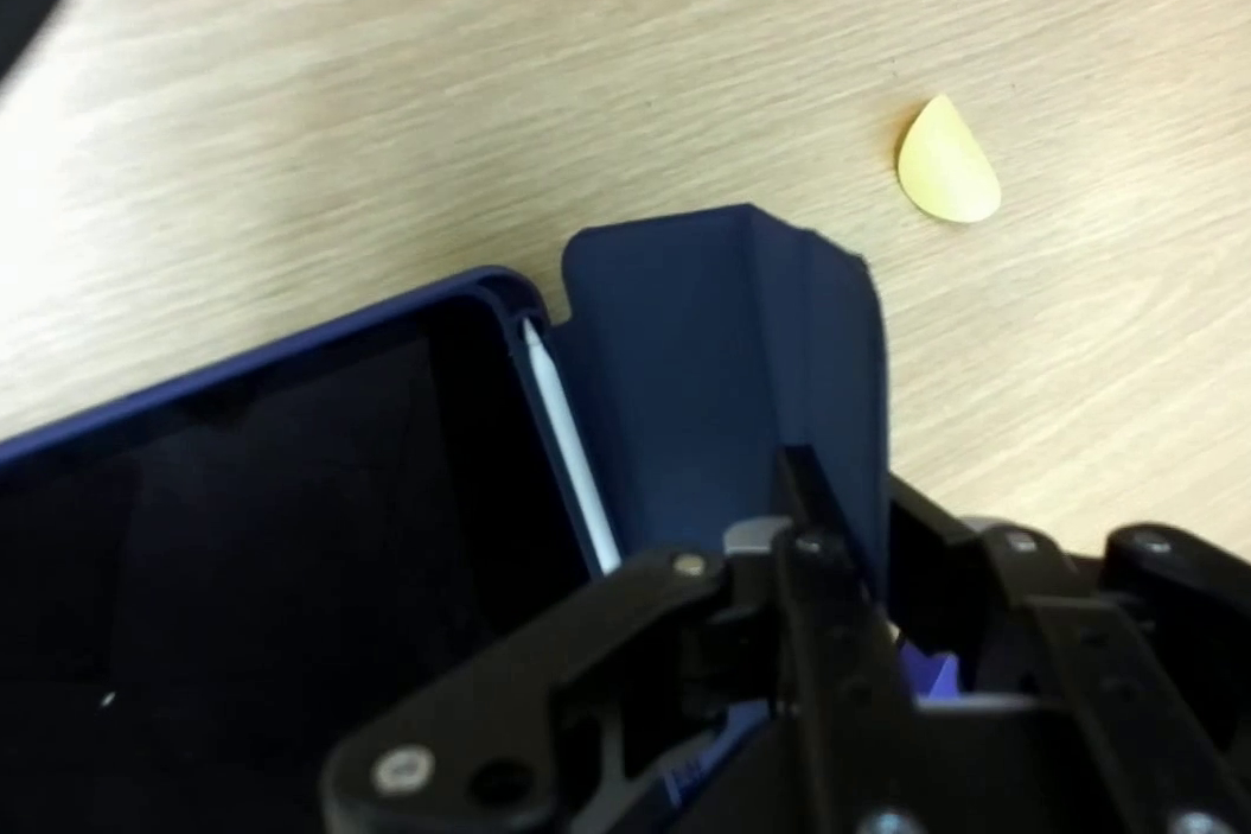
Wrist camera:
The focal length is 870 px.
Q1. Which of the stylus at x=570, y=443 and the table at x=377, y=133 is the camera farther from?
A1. The stylus

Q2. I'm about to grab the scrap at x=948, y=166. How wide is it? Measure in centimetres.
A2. 3.7 centimetres

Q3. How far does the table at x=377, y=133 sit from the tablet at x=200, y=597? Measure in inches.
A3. 5.6 inches

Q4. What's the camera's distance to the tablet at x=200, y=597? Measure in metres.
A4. 0.252 metres

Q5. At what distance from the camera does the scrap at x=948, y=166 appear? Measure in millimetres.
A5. 330 millimetres

